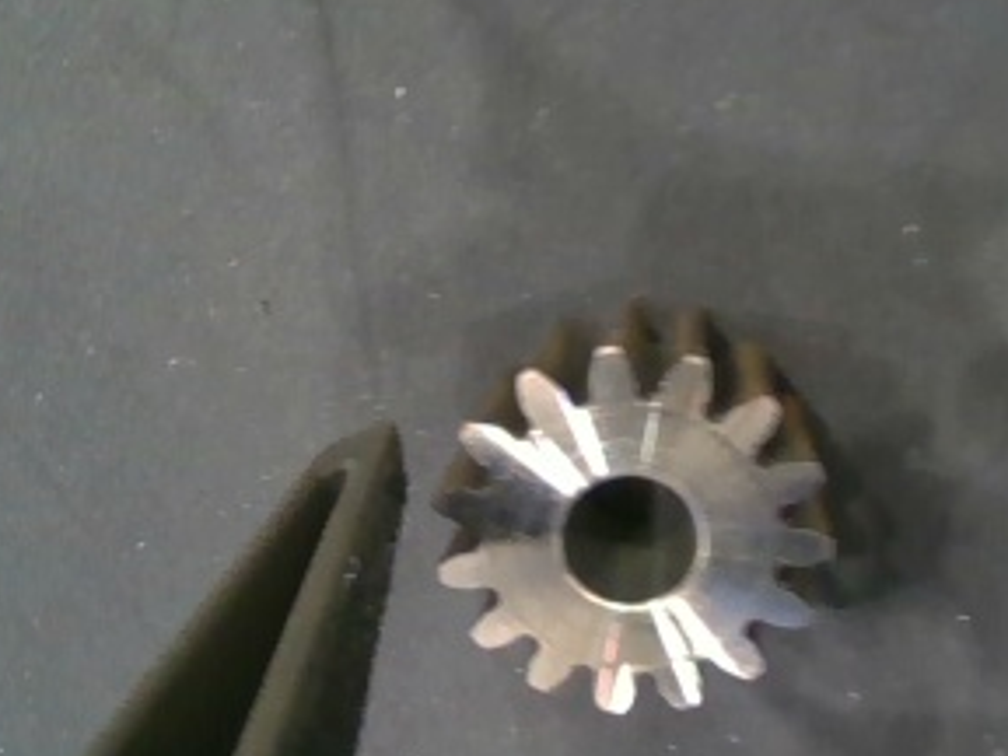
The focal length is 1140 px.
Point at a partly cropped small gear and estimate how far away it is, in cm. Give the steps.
Pixel: (631, 537)
Opposite edges: (451, 585), (820, 473)
Apparent size = √((820 - 451)² + (585 - 473)²) = 386 px
True size ≈ 4.2 cm
Depth = focal length · true size / apparent size = 1140 · 4.2 / 386 = 12.4 cm
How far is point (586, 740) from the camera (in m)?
0.163
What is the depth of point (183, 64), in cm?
13.2
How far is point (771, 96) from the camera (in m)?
0.130
